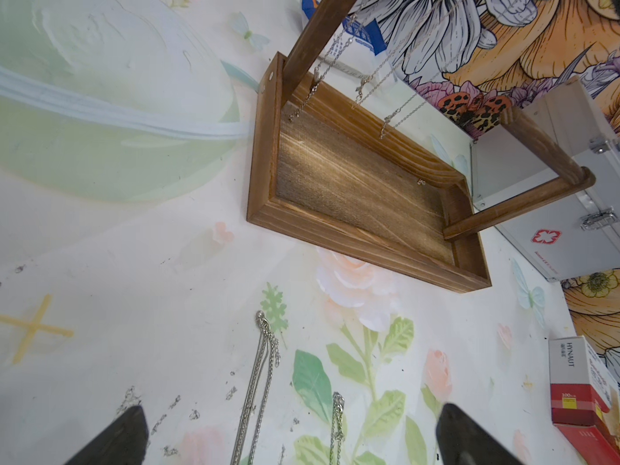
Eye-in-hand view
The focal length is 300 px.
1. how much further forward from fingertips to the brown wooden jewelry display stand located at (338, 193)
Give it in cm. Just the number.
23.9
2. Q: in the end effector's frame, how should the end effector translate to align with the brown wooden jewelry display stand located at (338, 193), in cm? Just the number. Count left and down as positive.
(-4.4, -0.3)
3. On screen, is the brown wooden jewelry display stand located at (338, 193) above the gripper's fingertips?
yes
